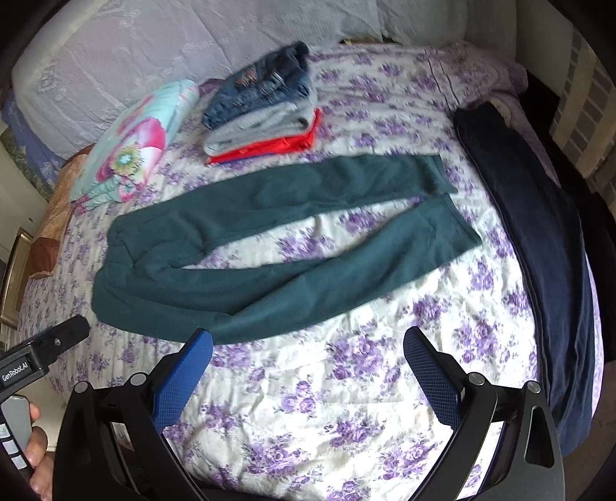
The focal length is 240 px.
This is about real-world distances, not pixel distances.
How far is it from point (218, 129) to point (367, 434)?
21.98 inches

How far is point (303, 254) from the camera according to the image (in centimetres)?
33.6

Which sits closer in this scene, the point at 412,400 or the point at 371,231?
the point at 412,400

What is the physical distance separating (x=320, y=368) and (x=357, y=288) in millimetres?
110

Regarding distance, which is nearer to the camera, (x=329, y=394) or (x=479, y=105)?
(x=329, y=394)

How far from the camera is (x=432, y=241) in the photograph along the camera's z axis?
30.4 cm

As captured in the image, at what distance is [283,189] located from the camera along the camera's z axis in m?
0.39

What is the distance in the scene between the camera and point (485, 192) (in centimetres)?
32.8

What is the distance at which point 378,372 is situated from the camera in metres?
0.25

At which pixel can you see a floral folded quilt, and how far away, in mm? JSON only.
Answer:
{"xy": [139, 143], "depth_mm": 433}

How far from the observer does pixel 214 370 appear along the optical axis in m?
0.28

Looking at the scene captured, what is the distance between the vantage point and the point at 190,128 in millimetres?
566

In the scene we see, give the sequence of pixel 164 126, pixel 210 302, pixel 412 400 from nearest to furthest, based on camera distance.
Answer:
pixel 412 400 < pixel 210 302 < pixel 164 126

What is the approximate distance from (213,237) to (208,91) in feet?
2.06

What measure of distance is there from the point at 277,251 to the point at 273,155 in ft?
0.74

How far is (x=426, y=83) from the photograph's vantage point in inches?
16.27

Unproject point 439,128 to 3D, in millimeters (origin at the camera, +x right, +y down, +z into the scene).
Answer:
(297, -301, 415)

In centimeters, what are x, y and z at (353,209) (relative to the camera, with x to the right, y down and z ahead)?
(6.9, -7.9, 35.4)
